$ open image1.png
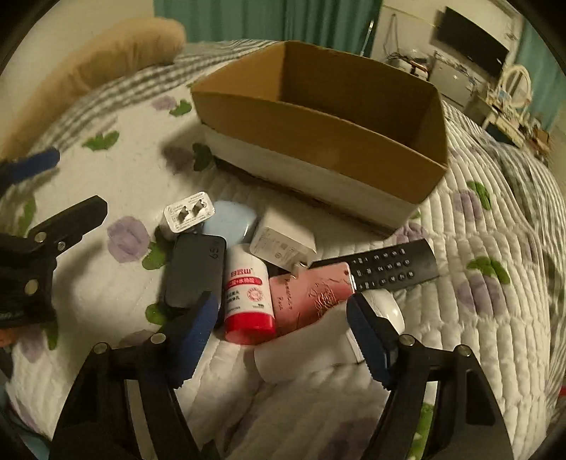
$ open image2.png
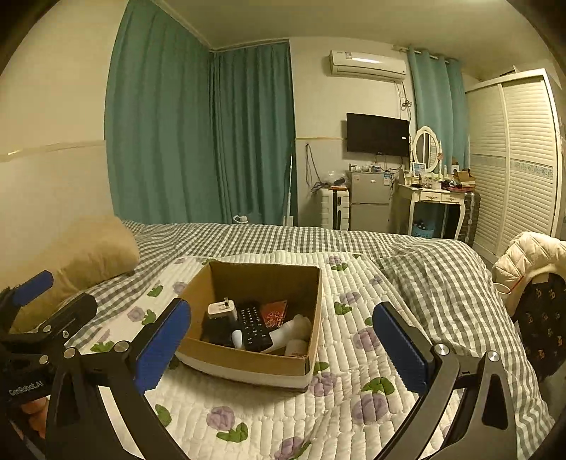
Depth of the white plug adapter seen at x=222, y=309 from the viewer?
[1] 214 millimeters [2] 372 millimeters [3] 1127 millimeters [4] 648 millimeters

[2]

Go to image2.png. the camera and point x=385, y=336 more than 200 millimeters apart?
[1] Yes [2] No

[2]

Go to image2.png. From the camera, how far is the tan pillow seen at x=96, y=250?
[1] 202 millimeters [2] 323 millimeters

[2]

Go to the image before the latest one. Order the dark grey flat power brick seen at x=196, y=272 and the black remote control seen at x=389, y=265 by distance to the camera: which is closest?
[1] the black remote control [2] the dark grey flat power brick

[2]

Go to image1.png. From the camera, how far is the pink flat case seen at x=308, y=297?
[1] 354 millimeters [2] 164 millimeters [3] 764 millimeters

[2]

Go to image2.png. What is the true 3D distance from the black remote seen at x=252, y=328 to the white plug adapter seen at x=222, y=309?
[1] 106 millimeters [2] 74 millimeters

[2]

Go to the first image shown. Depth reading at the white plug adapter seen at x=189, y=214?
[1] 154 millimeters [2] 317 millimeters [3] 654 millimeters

[1]

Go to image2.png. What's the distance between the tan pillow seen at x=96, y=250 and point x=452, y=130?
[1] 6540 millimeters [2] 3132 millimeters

[2]

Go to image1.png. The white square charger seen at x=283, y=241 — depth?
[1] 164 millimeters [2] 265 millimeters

[1]

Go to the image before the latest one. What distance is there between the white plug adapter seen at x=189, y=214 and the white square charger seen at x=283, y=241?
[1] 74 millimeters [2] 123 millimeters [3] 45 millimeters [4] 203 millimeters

[1]

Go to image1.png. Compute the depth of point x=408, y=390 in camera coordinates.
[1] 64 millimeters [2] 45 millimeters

[2]

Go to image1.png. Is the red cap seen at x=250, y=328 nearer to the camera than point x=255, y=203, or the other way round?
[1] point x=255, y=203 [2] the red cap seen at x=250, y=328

[2]

